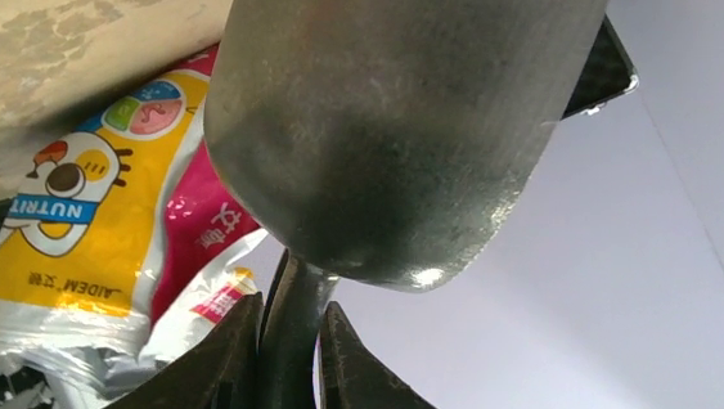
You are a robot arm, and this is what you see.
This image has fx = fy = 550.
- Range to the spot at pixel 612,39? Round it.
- 66cm.
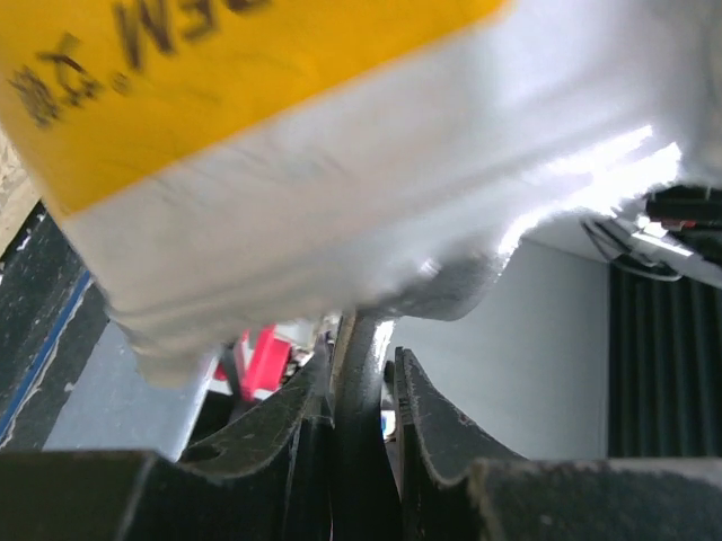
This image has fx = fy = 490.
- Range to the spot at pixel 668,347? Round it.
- 290cm.
